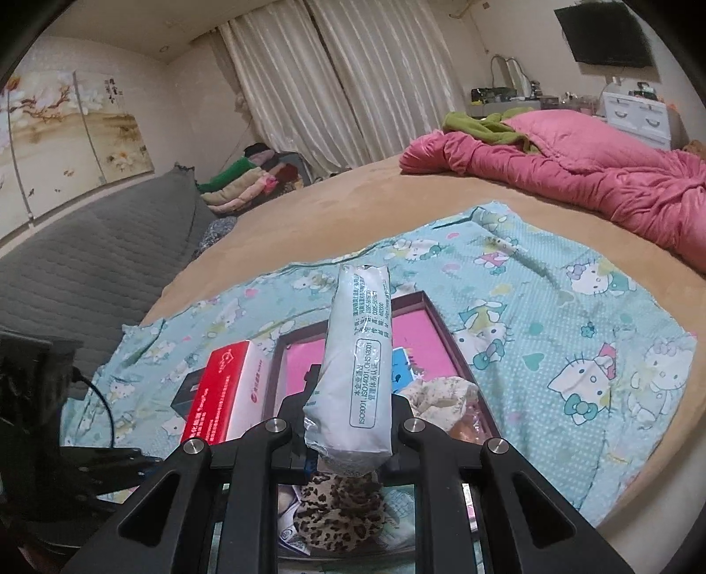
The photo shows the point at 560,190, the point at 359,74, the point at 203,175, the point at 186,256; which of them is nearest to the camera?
the point at 560,190

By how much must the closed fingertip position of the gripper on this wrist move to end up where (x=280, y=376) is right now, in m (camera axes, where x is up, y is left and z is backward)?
(-0.064, 0.093, -0.223)

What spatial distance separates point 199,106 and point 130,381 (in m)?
2.923

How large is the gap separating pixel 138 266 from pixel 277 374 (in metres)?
1.060

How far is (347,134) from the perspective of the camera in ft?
7.899

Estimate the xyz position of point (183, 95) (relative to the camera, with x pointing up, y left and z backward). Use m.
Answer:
(2.235, 1.774, -1.884)

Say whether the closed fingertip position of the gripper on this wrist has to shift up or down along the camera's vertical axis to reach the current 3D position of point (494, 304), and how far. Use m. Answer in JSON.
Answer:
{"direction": "up", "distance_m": 0.033}

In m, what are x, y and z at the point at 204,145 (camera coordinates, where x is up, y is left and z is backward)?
(1.637, 1.500, -2.223)

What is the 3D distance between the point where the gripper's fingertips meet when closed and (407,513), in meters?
0.121

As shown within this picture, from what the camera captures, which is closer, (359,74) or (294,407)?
(294,407)

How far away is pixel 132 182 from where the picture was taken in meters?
1.216

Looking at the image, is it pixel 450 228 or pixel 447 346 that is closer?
pixel 447 346

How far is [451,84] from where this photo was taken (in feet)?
6.970

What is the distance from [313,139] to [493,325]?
9.015 feet

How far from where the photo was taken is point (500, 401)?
0.746ft

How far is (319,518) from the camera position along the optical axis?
0.507 feet

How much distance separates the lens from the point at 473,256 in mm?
441

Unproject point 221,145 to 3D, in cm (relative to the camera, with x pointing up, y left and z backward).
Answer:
(163.0, 131.9, -228.1)

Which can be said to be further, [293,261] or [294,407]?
[293,261]

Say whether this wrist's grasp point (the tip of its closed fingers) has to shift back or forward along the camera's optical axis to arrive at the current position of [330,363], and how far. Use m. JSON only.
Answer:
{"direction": "back", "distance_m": 0.048}

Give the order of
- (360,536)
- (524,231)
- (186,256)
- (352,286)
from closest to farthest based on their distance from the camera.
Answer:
(352,286)
(360,536)
(524,231)
(186,256)

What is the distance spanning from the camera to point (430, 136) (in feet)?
3.158

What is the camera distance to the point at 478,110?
2.167 meters

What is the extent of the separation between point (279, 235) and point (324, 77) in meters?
2.298

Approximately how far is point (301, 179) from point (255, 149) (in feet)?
1.993

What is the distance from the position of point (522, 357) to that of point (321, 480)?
0.239m

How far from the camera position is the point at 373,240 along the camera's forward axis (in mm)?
641
